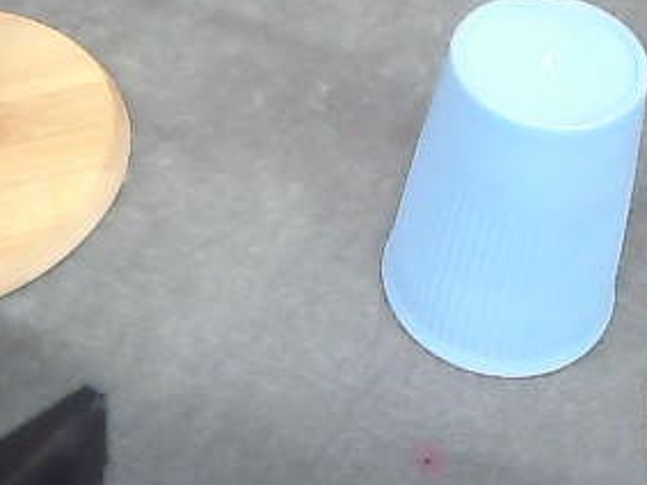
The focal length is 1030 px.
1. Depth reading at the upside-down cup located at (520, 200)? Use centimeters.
29.1
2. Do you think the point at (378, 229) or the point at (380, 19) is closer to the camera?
point at (378, 229)
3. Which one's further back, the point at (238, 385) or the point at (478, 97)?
point at (238, 385)
